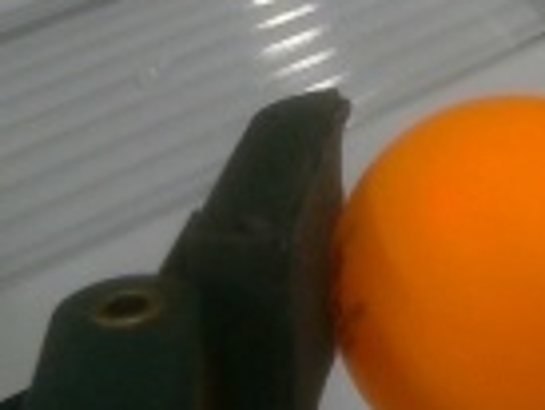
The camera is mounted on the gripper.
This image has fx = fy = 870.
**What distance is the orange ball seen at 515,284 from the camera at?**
around 70 mm

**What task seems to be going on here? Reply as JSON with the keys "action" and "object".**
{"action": "grasping or releasing", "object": "orange ball"}

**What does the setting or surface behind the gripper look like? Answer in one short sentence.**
There is a pale grey surface with a shiny, ridged panel or sheet on it.

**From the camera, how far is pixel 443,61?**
around 246 mm

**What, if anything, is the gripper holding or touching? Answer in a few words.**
It appears to be touching an orange ball.

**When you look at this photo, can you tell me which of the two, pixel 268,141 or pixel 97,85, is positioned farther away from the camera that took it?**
pixel 97,85

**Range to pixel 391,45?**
around 251 mm

